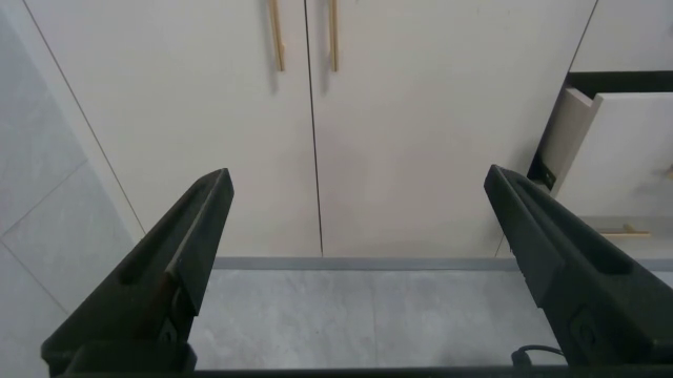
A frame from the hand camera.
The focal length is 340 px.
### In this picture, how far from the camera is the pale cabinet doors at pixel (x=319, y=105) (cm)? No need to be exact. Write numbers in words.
Fifty-seven centimetres

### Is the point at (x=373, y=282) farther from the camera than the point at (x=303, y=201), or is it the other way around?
The point at (x=373, y=282)

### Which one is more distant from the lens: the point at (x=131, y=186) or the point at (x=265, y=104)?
The point at (x=131, y=186)

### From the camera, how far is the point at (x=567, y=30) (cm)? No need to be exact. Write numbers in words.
Forty-nine centimetres

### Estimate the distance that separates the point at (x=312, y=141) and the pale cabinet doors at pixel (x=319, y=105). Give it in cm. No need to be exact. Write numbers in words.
Seven centimetres

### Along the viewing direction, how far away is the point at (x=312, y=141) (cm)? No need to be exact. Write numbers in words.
Sixty-one centimetres

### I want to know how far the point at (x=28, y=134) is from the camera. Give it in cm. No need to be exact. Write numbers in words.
Fifty-five centimetres

